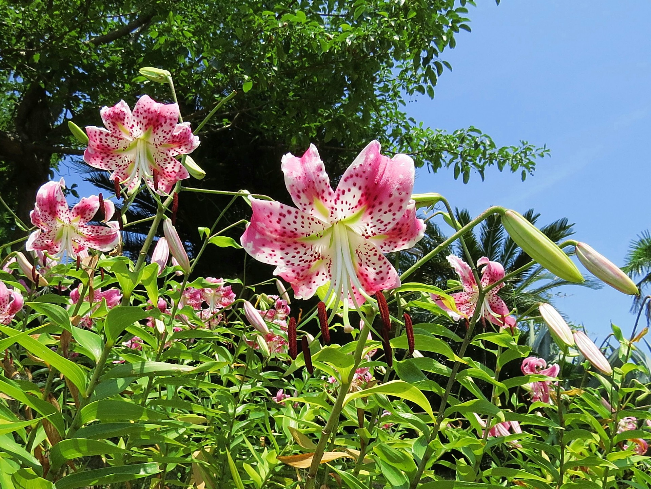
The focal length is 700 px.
range to the lily petal seen at (375, 189): 55.8 cm
the green leaf seen at (147, 369) to the lily petal seen at (375, 189) straight line: 23.4 cm
depth to the green leaf seen at (147, 369): 57.0 cm
